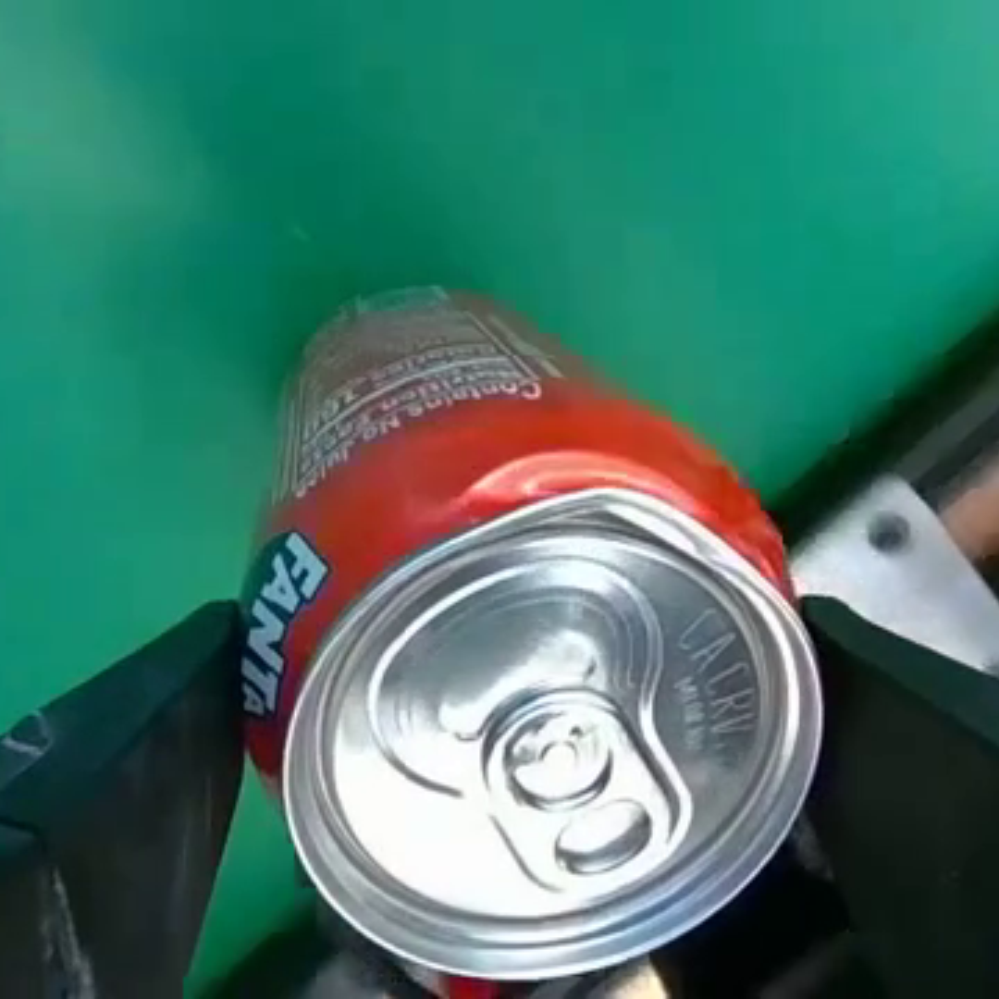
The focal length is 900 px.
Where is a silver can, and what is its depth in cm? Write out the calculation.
Location: (550, 753)
Edge pixels: (300, 857), (803, 629)
Apparent span = √((803 − 300)² + (857 − 629)²) = 552 px
Physical span ≈ 5.7 cm
Depth = focal length × physical span ÷ apparent span = 900 × 5.7 ÷ 552 = 9.3 cm
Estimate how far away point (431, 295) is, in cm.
18.8
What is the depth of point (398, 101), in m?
0.184
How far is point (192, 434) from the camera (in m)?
0.203
